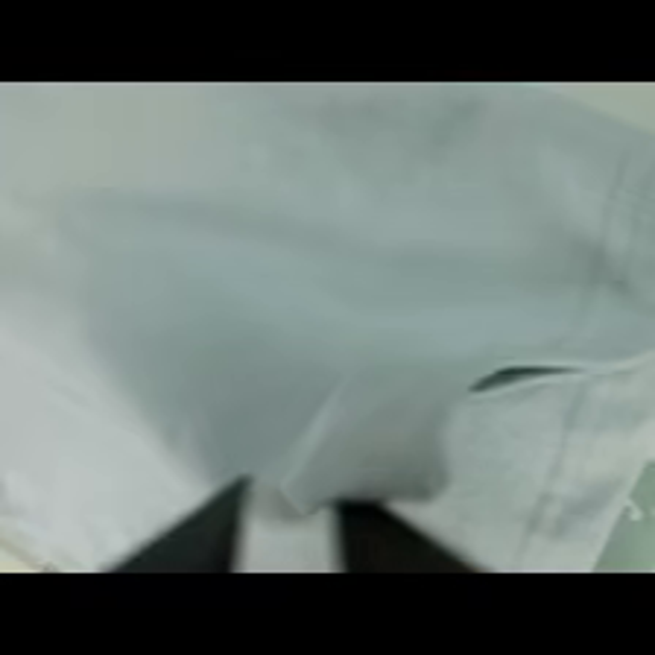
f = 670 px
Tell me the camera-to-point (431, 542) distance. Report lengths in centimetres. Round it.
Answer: About 15 cm.
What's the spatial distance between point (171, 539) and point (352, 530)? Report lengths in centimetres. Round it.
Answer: About 5 cm.
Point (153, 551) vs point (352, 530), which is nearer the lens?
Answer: Point (153, 551).
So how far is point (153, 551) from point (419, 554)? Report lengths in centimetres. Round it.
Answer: About 6 cm.
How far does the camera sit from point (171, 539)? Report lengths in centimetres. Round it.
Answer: About 15 cm.
